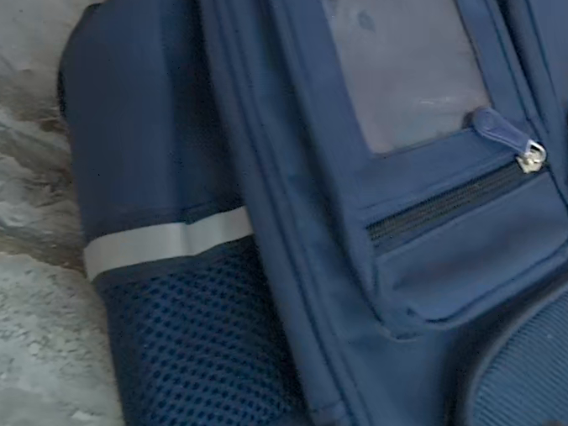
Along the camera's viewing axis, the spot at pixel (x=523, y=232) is 225 mm out.
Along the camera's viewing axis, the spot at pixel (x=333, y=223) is 200 mm out.
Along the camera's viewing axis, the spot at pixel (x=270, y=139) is 201 mm out.
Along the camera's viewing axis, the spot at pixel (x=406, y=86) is 226 mm out.
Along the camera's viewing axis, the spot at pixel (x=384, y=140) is 214 mm out.
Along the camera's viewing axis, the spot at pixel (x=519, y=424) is 198 mm out.
